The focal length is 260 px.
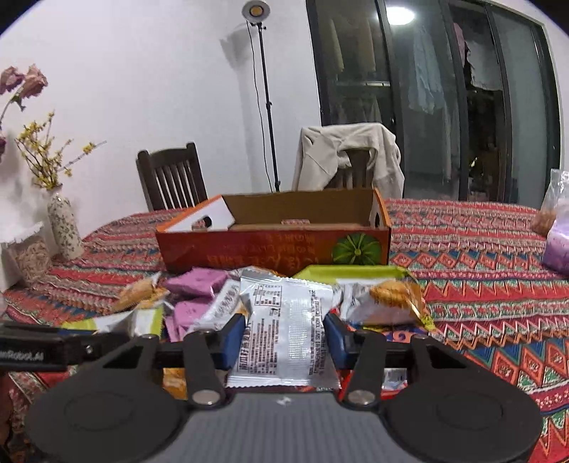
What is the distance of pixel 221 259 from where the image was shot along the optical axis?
1.136 ft

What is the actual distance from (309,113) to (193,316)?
184.2cm

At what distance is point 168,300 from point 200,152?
121.3 centimetres

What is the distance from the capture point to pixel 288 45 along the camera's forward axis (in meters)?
1.474

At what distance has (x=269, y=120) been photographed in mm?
1598

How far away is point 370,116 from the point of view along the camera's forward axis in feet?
5.834

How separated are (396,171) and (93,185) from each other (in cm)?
125.5

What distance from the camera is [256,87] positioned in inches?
65.67

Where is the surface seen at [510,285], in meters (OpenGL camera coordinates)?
(0.289, -0.036, -0.247)

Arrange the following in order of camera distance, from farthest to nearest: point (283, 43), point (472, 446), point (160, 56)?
point (283, 43) → point (160, 56) → point (472, 446)

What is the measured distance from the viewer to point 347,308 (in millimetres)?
206

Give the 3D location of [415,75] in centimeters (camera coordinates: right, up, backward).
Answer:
(116.5, 162.7, -173.7)

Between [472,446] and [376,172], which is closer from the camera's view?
[472,446]

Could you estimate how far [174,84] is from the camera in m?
0.990

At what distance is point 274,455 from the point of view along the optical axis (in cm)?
3.8

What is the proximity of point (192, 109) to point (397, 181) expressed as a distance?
110.1 cm

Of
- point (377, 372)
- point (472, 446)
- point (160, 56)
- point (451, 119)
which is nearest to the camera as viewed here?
point (472, 446)

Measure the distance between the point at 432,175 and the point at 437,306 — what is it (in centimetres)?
233.3

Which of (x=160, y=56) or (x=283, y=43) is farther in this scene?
(x=283, y=43)

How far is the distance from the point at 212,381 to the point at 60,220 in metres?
0.658

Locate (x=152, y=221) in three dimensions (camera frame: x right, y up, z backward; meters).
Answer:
(-0.386, 0.106, -0.698)

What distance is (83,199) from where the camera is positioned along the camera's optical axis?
2.073 feet

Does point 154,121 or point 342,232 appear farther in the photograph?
point 154,121
